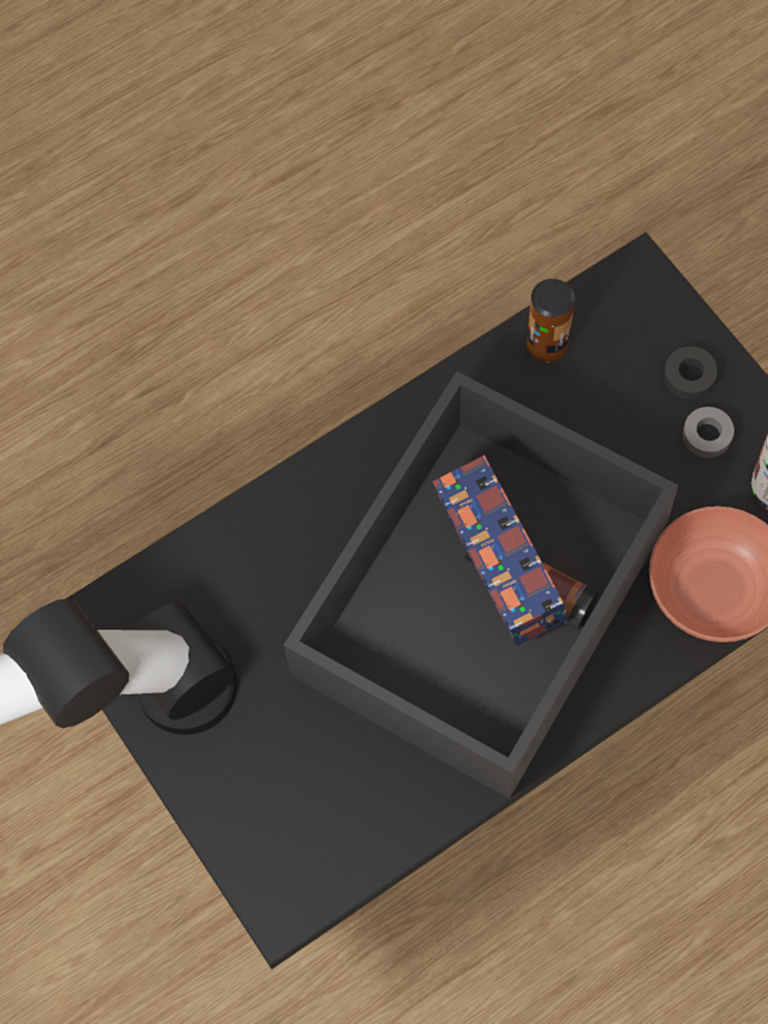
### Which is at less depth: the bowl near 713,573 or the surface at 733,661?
The bowl near 713,573

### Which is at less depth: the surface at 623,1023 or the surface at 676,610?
The surface at 676,610

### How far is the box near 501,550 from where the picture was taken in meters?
2.29 m

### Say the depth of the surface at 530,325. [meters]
2.45 m

